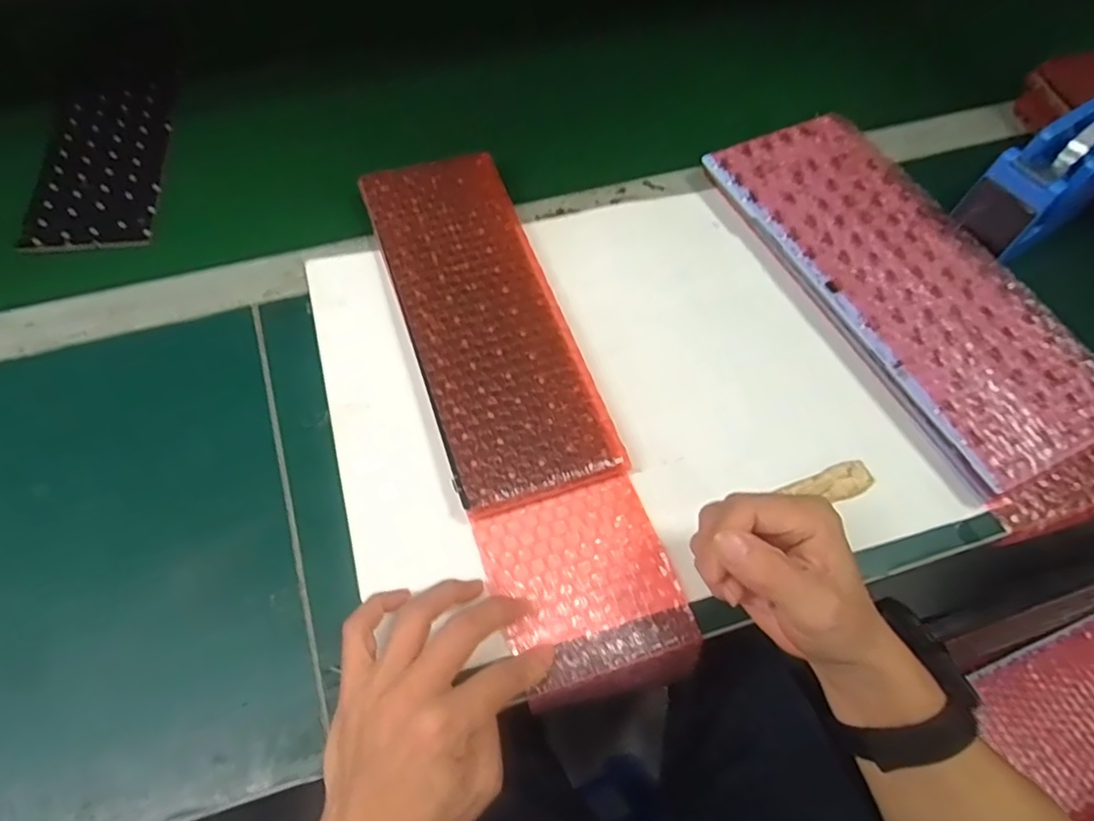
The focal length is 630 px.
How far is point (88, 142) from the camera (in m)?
0.51
